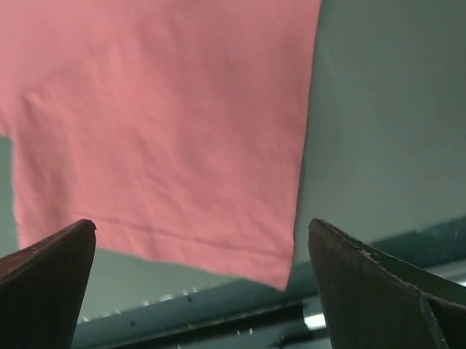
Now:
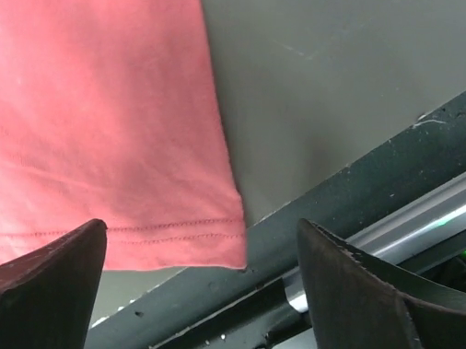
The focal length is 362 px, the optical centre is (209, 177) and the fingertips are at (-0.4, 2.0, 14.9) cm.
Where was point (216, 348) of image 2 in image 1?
[244, 339]
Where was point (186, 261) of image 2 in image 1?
[246, 275]
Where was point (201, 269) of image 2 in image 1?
[252, 283]
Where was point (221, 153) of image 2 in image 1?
[291, 213]
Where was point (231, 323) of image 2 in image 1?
[257, 324]
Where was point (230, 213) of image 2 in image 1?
[284, 252]
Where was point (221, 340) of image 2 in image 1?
[249, 334]
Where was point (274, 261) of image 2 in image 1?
[300, 289]
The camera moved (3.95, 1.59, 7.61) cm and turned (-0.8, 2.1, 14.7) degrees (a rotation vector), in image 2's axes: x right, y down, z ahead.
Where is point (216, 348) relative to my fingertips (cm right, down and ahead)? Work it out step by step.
In image 1: (244, 339)
Lens distortion: small
Corrected for the turn = (244, 339) rotated by (0.8, -2.1, -14.7) degrees = (269, 320)
Disparity in x = 269 - 216 = 53 px
Pixels from centre = 269 - 209 = 60 px
Depth = (focal length · move right - pixels from centre · move ahead) / disparity = (362 · 3.95 - 60 · 7.61) / 53 = (1429.9 - 456.6) / 53 = 973.3 / 53 = 18.4 cm
Right of the camera = (x - centre x) · depth / focal length = (216 - 209) · 18.4 / 362 = 0.4 cm
Down from the camera = (y - centre y) · depth / focal length = (348 - 177) · 18.4 / 362 = 8.7 cm
Offset = (right, down, depth) - fingertips = (0.4, 8.7, 18.4) - (-0.4, 2.0, 14.9) = (0.8, 6.7, 3.5) cm
Between the fingers? no
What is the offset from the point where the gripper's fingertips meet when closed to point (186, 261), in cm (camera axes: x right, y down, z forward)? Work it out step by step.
In image 1: (246, 275)
Lens distortion: small
Corrected for the turn = (246, 275) rotated by (0.8, -2.1, -14.7) degrees = (255, 258)
Disparity in x = 255 - 186 = 69 px
Pixels from centre = 255 - 209 = 46 px
Depth = (focal length · move right - pixels from centre · move ahead) / disparity = (362 · 3.95 - 46 · 7.61) / 69 = (1429.9 - 350.06) / 69 = 1079.84 / 69 = 15.6 cm
Right of the camera = (x - centre x) · depth / focal length = (186 - 209) · 15.6 / 362 = -1.0 cm
Down from the camera = (y - centre y) · depth / focal length = (261 - 177) · 15.6 / 362 = 3.6 cm
Offset = (right, down, depth) - fingertips = (-1.0, 3.6, 15.6) - (-0.4, 2.0, 14.9) = (-0.6, 1.6, 0.7) cm
Between the fingers? maybe
